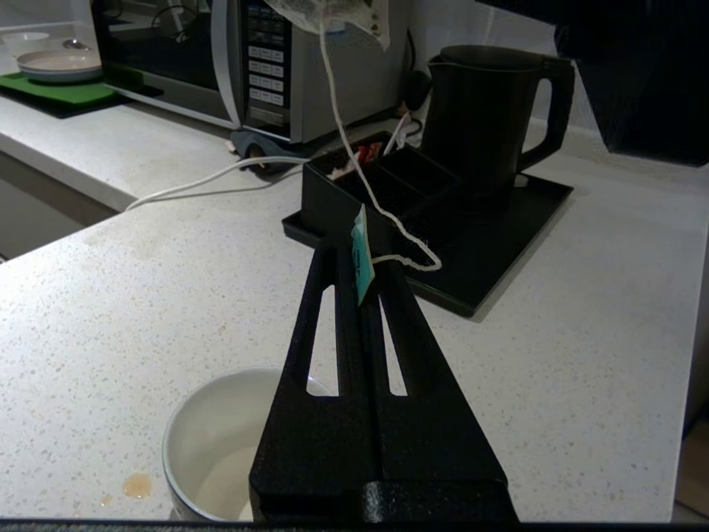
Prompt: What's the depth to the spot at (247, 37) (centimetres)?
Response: 66.6 cm

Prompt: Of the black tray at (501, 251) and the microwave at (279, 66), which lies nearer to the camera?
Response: the black tray

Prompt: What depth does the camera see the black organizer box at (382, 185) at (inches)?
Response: 21.2 in

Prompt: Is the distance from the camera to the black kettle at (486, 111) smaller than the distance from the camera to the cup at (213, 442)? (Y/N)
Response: N

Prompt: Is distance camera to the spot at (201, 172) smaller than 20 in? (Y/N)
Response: N

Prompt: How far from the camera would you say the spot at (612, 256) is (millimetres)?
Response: 585 mm

